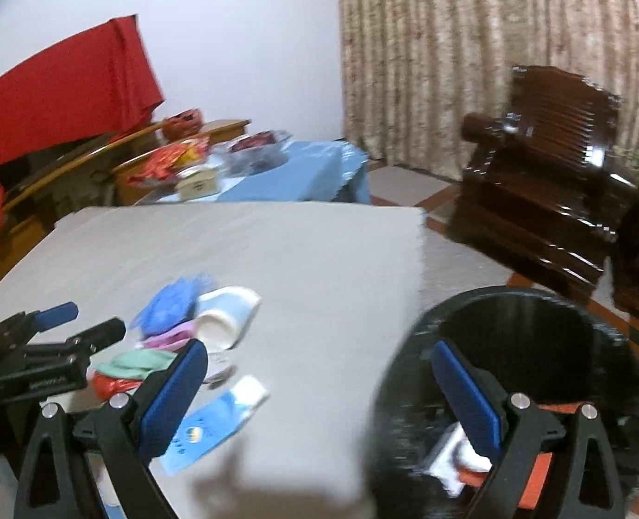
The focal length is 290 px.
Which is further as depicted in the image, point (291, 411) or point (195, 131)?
point (195, 131)

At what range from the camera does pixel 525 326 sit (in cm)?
28.9

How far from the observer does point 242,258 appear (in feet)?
1.52

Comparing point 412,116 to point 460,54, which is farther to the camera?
point 412,116

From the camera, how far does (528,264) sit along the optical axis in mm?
1047

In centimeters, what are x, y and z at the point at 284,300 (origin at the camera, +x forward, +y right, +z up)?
(37.3, -4.7, -5.4)

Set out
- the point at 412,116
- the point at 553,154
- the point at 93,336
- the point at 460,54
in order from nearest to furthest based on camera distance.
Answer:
1. the point at 93,336
2. the point at 553,154
3. the point at 460,54
4. the point at 412,116

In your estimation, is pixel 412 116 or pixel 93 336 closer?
pixel 93 336

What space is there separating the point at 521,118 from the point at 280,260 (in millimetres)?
1644

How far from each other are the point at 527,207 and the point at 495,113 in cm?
101.0

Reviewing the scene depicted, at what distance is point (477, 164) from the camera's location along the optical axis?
3.616 feet

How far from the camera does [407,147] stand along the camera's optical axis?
2152 mm

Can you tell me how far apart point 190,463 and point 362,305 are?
10.71 inches

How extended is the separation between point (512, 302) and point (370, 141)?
2.39m

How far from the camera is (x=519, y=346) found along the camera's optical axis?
0.951ft

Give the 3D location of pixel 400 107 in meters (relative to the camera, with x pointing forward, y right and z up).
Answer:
(2.003, 0.657, 1.240)

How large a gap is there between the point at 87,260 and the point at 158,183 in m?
0.31

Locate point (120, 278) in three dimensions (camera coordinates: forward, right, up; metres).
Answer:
(0.449, -0.383, -0.034)

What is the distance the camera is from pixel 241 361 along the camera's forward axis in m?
0.30

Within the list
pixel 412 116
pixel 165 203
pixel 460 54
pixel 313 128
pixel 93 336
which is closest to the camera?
pixel 93 336

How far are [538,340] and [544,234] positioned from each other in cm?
91.6

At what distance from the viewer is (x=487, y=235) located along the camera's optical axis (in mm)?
1129

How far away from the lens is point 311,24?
1781 mm
